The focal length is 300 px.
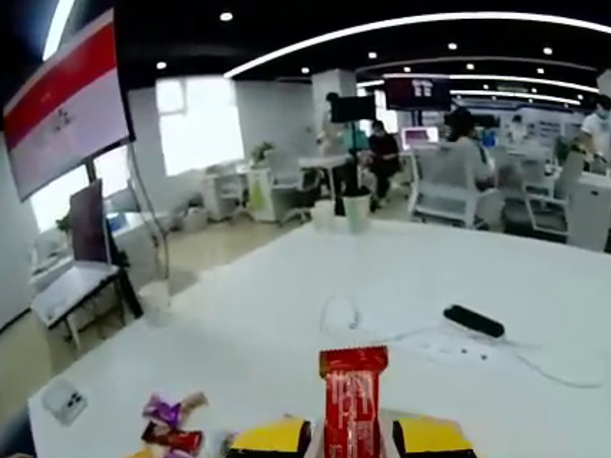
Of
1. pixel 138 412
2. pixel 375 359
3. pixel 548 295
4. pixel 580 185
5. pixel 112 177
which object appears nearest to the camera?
pixel 375 359

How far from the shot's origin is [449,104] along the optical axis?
7.756ft

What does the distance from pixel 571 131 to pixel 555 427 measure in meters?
5.364

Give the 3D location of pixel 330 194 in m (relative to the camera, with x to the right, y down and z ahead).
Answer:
(0.346, -0.490, 4.284)

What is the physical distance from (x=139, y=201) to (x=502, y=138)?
6.049 metres

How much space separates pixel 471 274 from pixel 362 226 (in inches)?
15.81

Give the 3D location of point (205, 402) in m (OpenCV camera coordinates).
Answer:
(-0.156, 0.244, 0.376)

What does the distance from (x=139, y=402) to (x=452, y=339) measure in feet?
1.720

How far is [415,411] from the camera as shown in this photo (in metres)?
0.304

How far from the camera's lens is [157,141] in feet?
14.270

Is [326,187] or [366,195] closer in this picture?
[366,195]

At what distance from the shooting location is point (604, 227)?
156.7cm

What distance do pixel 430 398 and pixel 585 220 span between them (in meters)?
2.474

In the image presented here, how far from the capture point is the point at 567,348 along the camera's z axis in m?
0.319

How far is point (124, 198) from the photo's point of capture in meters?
3.988

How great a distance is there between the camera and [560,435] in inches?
7.67

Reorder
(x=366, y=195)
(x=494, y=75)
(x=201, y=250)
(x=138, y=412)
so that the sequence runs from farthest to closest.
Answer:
(x=494, y=75), (x=201, y=250), (x=366, y=195), (x=138, y=412)

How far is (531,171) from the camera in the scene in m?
1.956

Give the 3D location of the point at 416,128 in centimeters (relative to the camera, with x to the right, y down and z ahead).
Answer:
(98.4, -96.4, 258.2)

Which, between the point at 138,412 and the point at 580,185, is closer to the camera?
the point at 138,412

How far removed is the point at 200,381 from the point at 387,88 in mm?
2644

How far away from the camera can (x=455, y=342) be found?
407 millimetres
